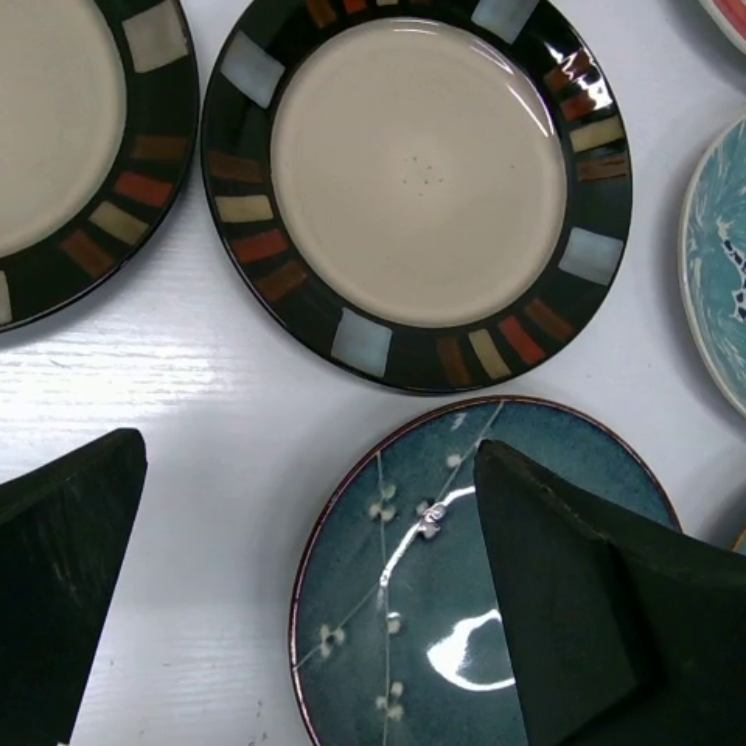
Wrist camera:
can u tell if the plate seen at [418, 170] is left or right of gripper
Should be right.
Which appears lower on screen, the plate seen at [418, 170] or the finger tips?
The finger tips are lower in the photo.
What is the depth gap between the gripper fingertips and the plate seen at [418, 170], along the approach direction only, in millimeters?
That'd be 198 millimetres.
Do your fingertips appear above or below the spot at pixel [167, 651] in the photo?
In the photo, the fingertips are above the spot at pixel [167, 651].
